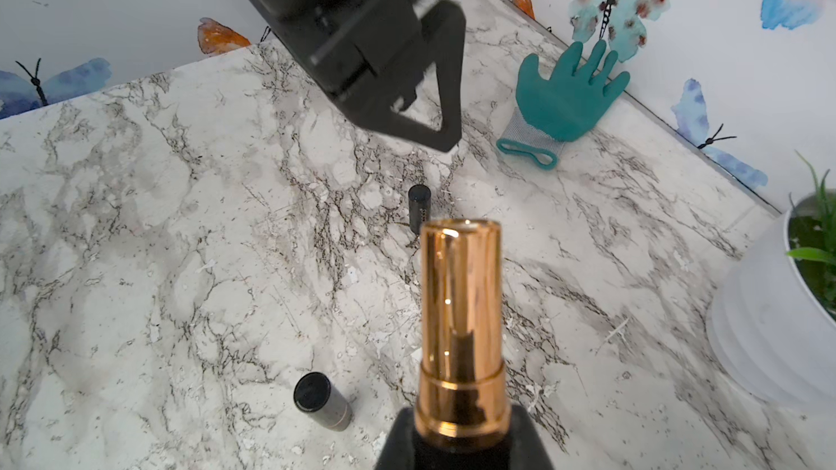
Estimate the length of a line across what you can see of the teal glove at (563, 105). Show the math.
Actual span ≈ 11.3 cm
Opposite edges: (519, 68), (591, 128)
Span in the image = √((591 − 519)² + (128 − 68)²) = 94 px
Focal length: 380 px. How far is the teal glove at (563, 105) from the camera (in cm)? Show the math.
Depth = focal length × actual span / span in the image = 380 × 11.3 / 94 = 45.7 cm
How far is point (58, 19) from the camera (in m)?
0.420
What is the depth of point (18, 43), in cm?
41.3
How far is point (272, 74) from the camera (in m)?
0.455
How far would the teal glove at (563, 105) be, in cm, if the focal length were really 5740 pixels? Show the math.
Depth = focal length × actual span / span in the image = 5740 × 11.3 / 94 = 690.0 cm
